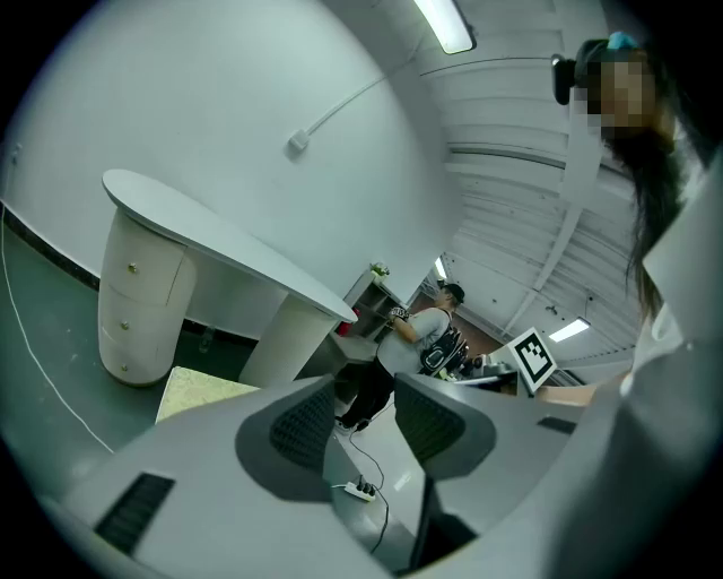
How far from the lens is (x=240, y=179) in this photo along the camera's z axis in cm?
65.5

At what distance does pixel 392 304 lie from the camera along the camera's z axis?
180.1 cm

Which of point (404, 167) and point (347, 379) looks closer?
point (404, 167)

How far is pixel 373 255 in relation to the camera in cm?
142.7

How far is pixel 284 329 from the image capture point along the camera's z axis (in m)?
0.738

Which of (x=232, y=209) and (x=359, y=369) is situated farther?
(x=359, y=369)

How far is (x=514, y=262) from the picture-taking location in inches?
79.89

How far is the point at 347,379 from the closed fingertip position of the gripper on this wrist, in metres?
1.727

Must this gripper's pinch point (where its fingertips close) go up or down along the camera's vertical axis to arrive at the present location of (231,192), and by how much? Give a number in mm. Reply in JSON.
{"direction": "up", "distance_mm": 534}

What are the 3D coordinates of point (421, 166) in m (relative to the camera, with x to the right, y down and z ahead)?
(0.524, -1.067, 1.252)

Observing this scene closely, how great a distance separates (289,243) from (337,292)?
0.561 meters

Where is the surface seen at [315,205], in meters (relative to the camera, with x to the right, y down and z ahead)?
(-0.281, -0.514, 0.961)

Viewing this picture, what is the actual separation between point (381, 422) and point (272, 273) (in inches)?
82.20

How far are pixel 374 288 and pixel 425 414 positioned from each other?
1426mm

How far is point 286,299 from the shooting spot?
0.777 metres

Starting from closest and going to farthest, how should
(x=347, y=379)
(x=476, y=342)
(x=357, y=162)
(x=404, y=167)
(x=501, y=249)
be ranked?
(x=357, y=162), (x=404, y=167), (x=347, y=379), (x=501, y=249), (x=476, y=342)

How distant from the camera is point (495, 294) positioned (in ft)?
10.246

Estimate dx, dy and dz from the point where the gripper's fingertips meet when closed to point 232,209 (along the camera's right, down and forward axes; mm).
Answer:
(-670, -460, 591)

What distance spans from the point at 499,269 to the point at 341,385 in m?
2.977

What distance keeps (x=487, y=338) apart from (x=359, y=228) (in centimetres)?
538.1

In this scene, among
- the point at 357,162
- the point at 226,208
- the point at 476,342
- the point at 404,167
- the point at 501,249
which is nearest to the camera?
the point at 226,208

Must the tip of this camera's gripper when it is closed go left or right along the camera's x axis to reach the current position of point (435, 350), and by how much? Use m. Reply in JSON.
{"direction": "right", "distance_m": 0.536}

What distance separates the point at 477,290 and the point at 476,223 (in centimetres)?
213.5

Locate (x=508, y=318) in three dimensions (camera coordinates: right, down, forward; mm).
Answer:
(3652, 726, 3427)

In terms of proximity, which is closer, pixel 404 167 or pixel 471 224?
pixel 404 167

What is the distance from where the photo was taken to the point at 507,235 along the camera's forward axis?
1768 millimetres

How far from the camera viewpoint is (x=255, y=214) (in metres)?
0.789
